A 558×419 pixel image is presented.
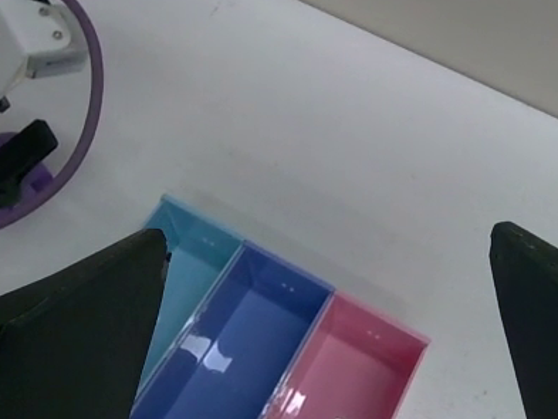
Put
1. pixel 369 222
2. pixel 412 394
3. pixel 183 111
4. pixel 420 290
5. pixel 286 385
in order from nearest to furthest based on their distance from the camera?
pixel 286 385
pixel 412 394
pixel 420 290
pixel 369 222
pixel 183 111

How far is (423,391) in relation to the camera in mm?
431

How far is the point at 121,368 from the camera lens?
12.6 centimetres

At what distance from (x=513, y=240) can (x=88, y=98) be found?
1.717 feet

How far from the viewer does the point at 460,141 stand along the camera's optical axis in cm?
53.4

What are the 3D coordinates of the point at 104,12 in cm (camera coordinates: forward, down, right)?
(62.9, -21.9, -19.2)

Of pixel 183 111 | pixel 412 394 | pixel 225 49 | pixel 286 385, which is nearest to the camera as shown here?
pixel 286 385

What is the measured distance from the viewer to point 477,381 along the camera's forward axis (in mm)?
432

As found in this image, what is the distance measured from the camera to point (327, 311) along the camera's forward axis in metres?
0.397

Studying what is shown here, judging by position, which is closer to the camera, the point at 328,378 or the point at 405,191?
the point at 328,378

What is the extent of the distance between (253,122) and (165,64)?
12.0cm

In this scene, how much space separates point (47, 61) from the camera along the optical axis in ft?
1.212

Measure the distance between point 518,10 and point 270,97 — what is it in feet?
0.826

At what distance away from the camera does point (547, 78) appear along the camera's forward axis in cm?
51.1

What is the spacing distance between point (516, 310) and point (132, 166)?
0.457m

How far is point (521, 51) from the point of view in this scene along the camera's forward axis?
0.505 metres

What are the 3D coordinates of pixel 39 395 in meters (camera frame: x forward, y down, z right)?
(0.095, 0.029, -0.037)

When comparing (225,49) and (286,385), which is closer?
(286,385)

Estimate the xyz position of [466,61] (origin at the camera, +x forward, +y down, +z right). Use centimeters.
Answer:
(55.6, -15.3, 19.4)

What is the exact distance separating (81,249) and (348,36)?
1.129 ft

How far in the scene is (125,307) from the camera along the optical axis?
0.128 m

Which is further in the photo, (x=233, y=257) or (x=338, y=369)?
(x=338, y=369)

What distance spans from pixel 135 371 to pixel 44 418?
0.037m
